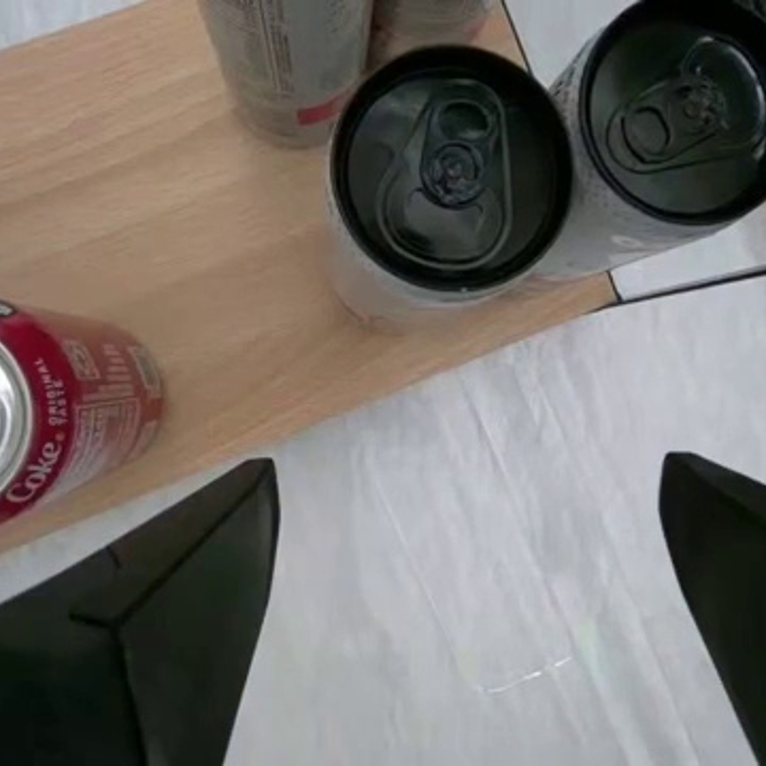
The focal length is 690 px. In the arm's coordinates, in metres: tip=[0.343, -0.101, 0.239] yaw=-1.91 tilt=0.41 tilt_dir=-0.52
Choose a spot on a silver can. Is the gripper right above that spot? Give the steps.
Silver can: at (288, 43)
Spot straight below the gripper: (389, 442)
Offset right in the image ~ -0.038 m
Offset up in the image ~ 0.123 m
Image right, in the arm's axes = (cos(yaw), sin(yaw)) = (cos(-1.91), sin(-1.91)) = (-0.333, -0.943)
Image up, in the arm's axes = (-sin(yaw), cos(yaw)) = (0.943, -0.333)
Move = offset right * image right + offset up * image up = -0.038 * (-0.333, -0.943) + 0.123 * (0.943, -0.333) = (0.129, -0.005) m
Target = tip + move = (0.343, -0.101) + (0.129, -0.005) = (0.472, -0.106) m
Length of the move = sqrt(0.129**2 + (-0.005)**2) = 0.129 m
Lined up (within 0.02 m)? 0.129 >= 0.02, so no
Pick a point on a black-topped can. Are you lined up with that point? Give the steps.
Black-topped can: at (447, 158)
Spot straight below the gripper: (389, 442)
Offset right in the image ~ 0.002 m
Offset up in the image ~ 0.070 m
Image right, in the arm's axes = (cos(yaw), sin(yaw)) = (cos(-1.91), sin(-1.91)) = (-0.333, -0.943)
Image up, in the arm's axes = (-sin(yaw), cos(yaw)) = (0.943, -0.333)
Move = offset right * image right + offset up * image up = 0.002 * (-0.333, -0.943) + 0.070 * (0.943, -0.333) = (0.065, -0.025) m
Target = tip + move = (0.343, -0.101) + (0.065, -0.025) = (0.408, -0.126) m
Length of the move = sqrt(0.065**2 + (-0.025)**2) = 0.070 m
Lined up (within 0.02 m)? 0.070 >= 0.02, so no
